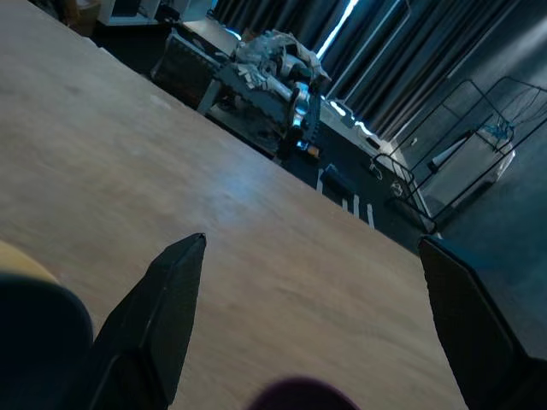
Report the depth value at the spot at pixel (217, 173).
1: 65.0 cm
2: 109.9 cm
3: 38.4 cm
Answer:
3
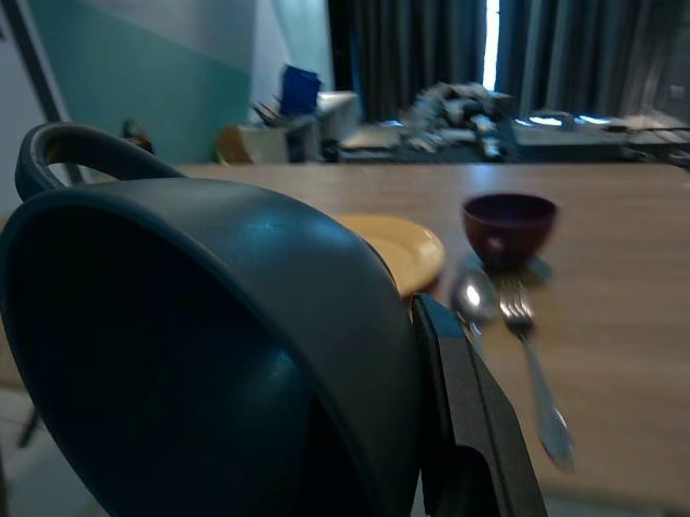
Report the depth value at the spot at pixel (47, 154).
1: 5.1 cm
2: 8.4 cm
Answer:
2
